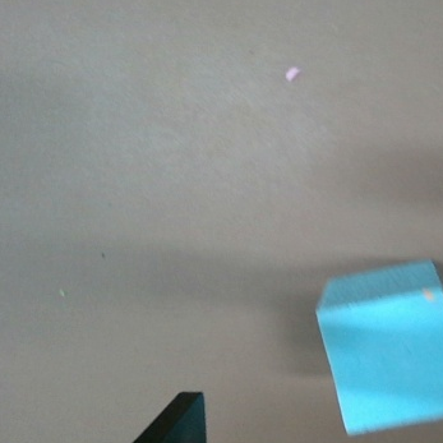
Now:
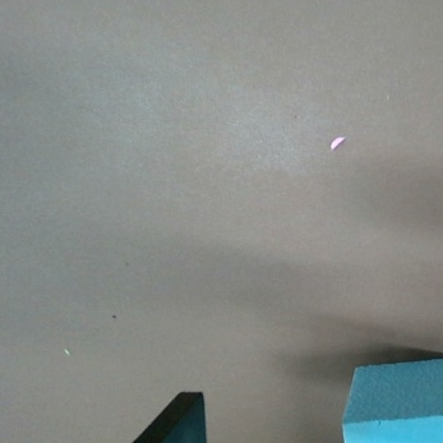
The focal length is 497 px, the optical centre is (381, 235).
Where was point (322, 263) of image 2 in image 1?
[290, 188]
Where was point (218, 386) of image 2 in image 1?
[206, 311]
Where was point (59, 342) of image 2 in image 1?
[54, 285]
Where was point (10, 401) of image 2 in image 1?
[14, 344]
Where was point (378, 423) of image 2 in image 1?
[348, 310]
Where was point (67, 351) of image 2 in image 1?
[62, 293]
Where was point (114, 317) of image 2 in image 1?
[103, 256]
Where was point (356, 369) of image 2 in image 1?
[330, 281]
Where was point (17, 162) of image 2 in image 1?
out of view
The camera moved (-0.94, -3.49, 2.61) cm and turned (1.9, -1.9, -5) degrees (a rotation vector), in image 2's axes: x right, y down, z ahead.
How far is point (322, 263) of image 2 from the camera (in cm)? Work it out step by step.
In image 1: (290, 188)
Lens distortion: small
Without the rotation = (290, 188) rotated by (-1.9, 1.9, 5) degrees = (311, 198)
Parallax in y = 198 - 263 = -65 px
Pixels from centre = 198 - 235 = -37 px
Depth = (focal length × move down - pixels from centre × move ahead) / parallax = (497 × (-3.49) - (-37) × 2.61) / (-65) = (-1734.53 - (-96.57)) / (-65) = -1637.96 / (-65) = 25.2 cm
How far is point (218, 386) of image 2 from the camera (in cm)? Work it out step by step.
In image 1: (206, 311)
Lens distortion: small
Without the rotation = (206, 311) rotated by (-1.9, 1.9, 5) degrees = (217, 312)
Parallax in y = 312 - 386 = -74 px
Pixels from centre = 312 - 235 = 77 px
Depth = (focal length × move down - pixels from centre × move ahead) / parallax = (497 × (-3.49) - 77 × 2.61) / (-74) = (-1734.53 - 200.97) / (-74) = -1935.5 / (-74) = 26.2 cm
